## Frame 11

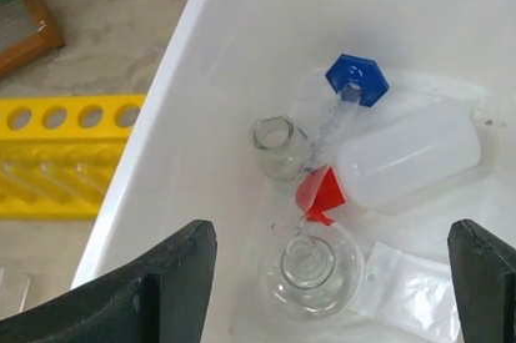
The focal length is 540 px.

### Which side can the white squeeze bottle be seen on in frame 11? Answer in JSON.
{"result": "right"}

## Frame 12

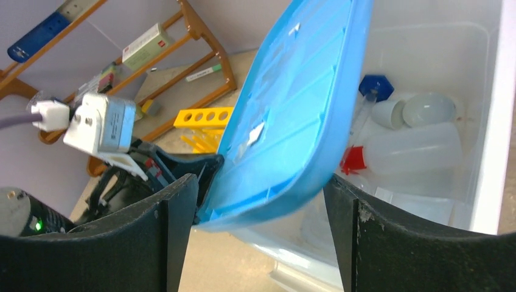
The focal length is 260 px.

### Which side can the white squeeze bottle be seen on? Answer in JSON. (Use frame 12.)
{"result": "right"}

